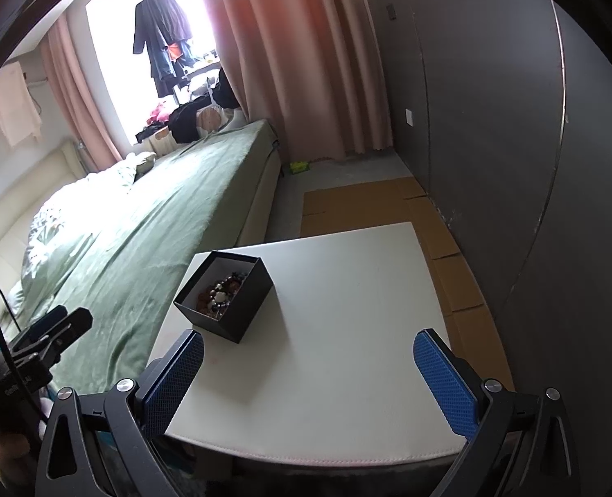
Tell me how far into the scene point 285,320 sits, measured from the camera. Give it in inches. Roughly 13 in from the viewpoint.
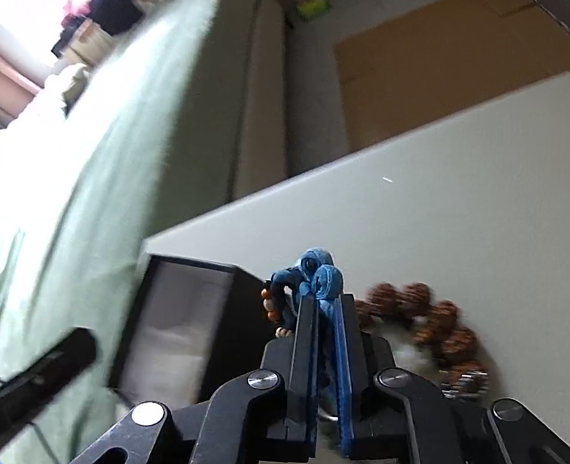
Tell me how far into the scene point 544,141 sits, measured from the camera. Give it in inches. Roughly 7 in from the viewpoint.
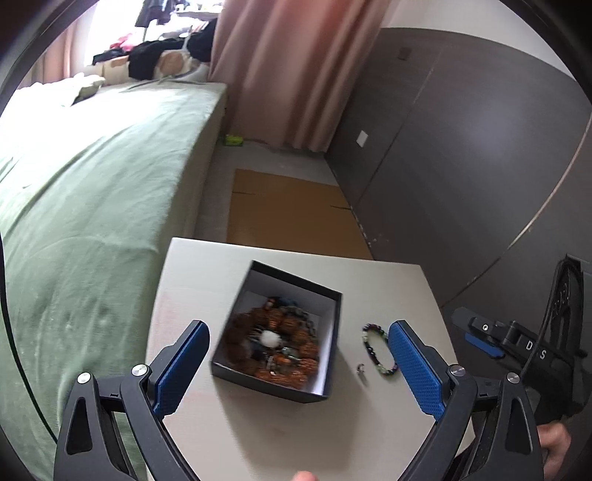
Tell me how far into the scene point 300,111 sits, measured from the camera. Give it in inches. Roughly 51 in from the viewpoint.
